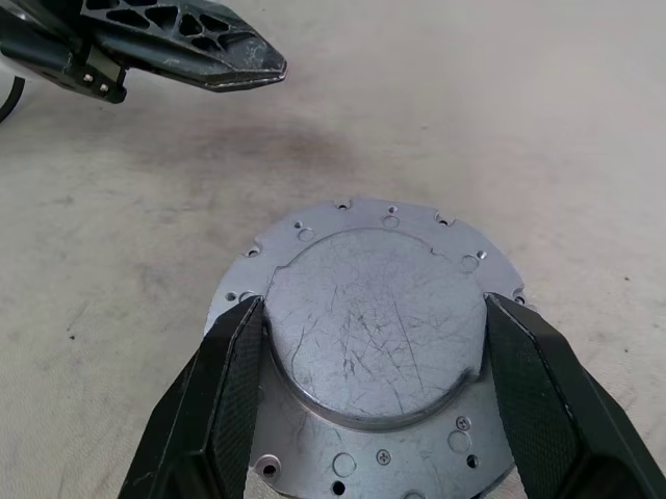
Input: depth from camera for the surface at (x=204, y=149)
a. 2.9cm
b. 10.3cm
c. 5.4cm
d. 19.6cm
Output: d
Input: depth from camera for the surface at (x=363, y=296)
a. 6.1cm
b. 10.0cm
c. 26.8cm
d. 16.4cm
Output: b
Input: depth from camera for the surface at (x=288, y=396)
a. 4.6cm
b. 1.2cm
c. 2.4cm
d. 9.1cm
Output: d
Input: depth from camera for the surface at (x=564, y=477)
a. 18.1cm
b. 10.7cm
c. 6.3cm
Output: c
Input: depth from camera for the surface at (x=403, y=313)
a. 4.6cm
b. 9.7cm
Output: b
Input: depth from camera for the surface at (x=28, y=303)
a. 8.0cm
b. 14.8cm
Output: b
